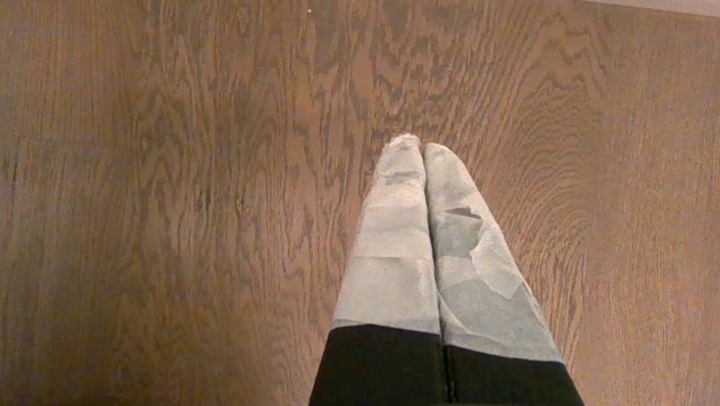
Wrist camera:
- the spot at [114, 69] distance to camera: 0.59 meters
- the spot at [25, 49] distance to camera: 0.59 meters
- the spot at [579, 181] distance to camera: 0.60 meters
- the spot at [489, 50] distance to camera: 0.59 meters
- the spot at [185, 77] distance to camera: 0.59 meters
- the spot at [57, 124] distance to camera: 0.59 meters
